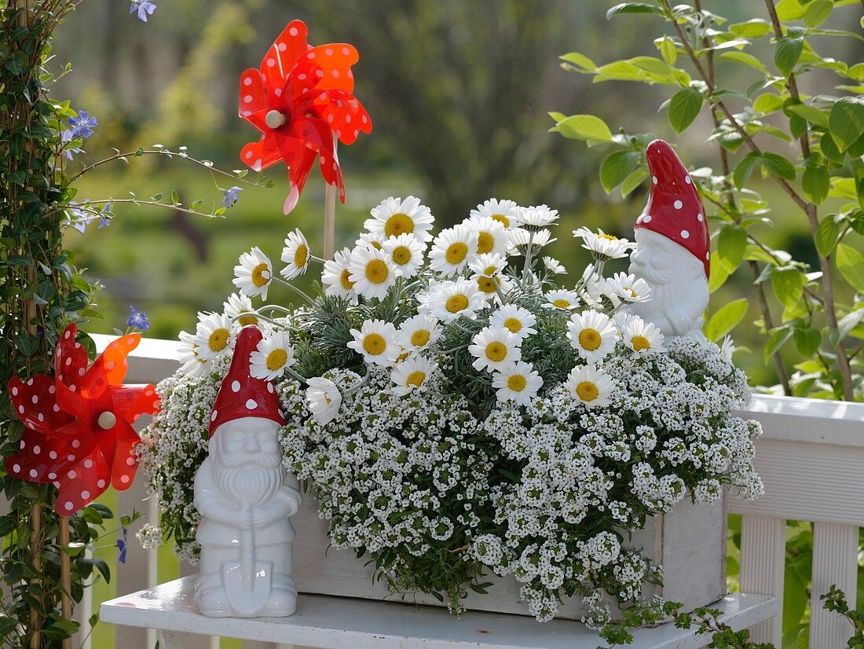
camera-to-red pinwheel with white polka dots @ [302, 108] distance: 153 cm
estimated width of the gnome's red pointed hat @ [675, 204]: 7 cm
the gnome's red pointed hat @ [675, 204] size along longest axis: 14 cm
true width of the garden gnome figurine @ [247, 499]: 10 cm
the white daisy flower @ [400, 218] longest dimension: 6 cm
